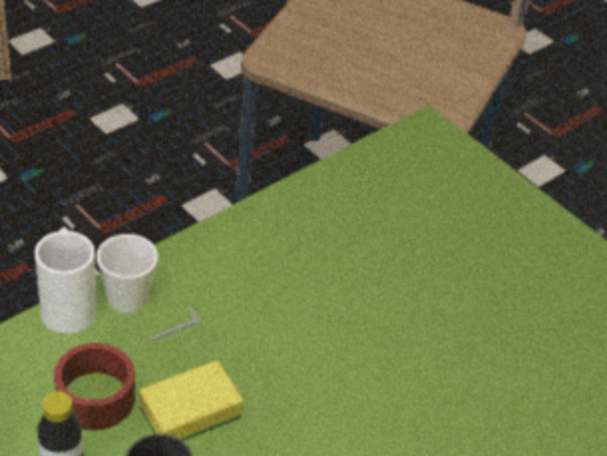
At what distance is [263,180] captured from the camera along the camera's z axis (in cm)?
278.1

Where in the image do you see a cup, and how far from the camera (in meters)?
(128, 261), 1.576 meters

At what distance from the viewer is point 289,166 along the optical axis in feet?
9.259

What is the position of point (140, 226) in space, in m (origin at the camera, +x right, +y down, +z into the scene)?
(-0.346, -0.004, 2.644)

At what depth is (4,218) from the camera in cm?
262.2

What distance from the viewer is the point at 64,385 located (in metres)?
1.460

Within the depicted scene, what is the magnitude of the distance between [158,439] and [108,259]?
0.302 m

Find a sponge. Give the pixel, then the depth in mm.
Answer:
(192,403), 1429 mm

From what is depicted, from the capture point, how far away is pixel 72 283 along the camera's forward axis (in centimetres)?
147.1

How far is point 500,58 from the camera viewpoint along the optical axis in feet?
7.879

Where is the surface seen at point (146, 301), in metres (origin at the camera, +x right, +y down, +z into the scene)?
(-0.199, 0.093, 1.571)

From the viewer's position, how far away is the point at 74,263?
1538 mm

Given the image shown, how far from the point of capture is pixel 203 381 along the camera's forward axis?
57.23 inches
